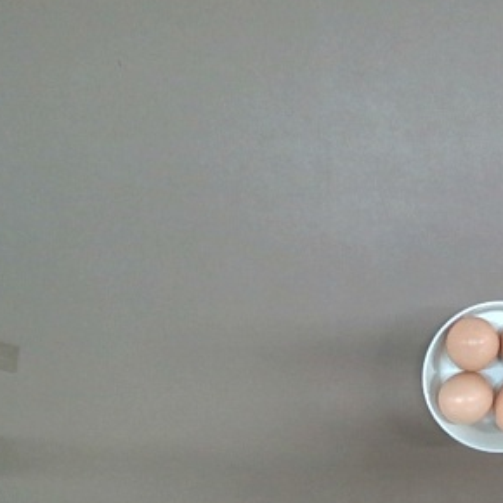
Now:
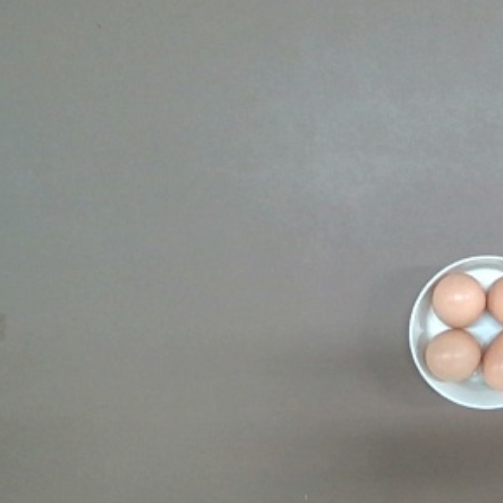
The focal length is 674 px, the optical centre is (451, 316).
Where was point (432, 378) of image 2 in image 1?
[444, 421]
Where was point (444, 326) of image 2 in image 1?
[457, 369]
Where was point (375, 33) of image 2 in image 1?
[394, 76]
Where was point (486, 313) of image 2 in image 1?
[499, 357]
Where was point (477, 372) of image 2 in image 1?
[489, 414]
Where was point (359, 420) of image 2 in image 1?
[370, 458]
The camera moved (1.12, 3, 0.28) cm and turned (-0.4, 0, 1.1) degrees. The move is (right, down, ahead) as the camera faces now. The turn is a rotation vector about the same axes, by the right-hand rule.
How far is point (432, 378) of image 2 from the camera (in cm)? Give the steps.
Same point in image 1: (444, 421)
Lens distortion: small
Corrected for the turn = (444, 421) rotated by (0.4, 0, -1.1) degrees = (446, 416)
Disparity in y = 416 - 378 = 38 px
Pixels from centre = 416 - 316 = 100 px
Depth = (focal length · move down - pixels from centre · move ahead) / disparity = (674 · 3 - 100 · 0.28) / 38 = (2022 - 28) / 38 = 1994 / 38 = 52.5 cm
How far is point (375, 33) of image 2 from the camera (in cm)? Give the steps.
Same point in image 1: (394, 76)
Lens distortion: small
Corrected for the turn = (394, 76) rotated by (0.4, 0, -1.1) degrees = (389, 72)
Disparity in y = 72 - 33 = 39 px
Pixels from centre = 72 - 316 = -244 px
Depth = (focal length · move down - pixels from centre · move ahead) / disparity = (674 · 3 - (-244) · 0.28) / 39 = (2022 - (-68.32)) / 39 = 2090.32 / 39 = 53.6 cm
